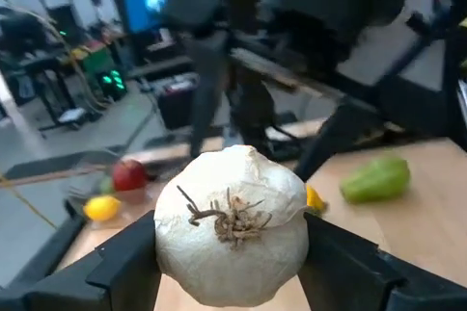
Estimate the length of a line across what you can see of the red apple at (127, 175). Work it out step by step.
Physical size ≈ 6.8 cm
Edges: (112, 177), (145, 173)
Size in pixels = √((145 − 112)² + (177 − 173)²) = 33 px
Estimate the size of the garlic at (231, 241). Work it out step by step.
Physical size ≈ 4.6 cm
Edges: (227, 149), (234, 305)
Size in pixels = √((234 − 227)² + (305 − 149)²) = 156 px
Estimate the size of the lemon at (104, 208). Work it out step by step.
Physical size ≈ 7.1 cm
Edges: (83, 208), (118, 208)
Size in pixels = 118 − 83 = 35 px
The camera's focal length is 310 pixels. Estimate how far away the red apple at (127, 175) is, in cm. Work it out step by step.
Distance from the camera = focal length × physical size ÷ size in pixels = 310 × 6.8 ÷ 33 = 63.9 cm
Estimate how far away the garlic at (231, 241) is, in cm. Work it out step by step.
Distance from the camera = focal length × physical size ÷ size in pixels = 310 × 4.6 ÷ 156 = 9.1 cm
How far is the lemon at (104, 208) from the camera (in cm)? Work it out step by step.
Distance from the camera = focal length × physical size ÷ size in pixels = 310 × 7.1 ÷ 35 = 62.9 cm
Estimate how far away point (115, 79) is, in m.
4.898
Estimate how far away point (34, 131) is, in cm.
484.2
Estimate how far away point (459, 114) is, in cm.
55.8
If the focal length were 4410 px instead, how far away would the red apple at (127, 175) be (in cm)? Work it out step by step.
Distance from the camera = focal length × physical size ÷ size in pixels = 4410 × 6.8 ÷ 33 = 908.7 cm
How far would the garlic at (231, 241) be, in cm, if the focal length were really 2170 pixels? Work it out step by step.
Distance from the camera = focal length × physical size ÷ size in pixels = 2170 × 4.6 ÷ 156 = 64.0 cm
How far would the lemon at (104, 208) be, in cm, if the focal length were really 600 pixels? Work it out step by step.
Distance from the camera = focal length × physical size ÷ size in pixels = 600 × 7.1 ÷ 35 = 121.7 cm
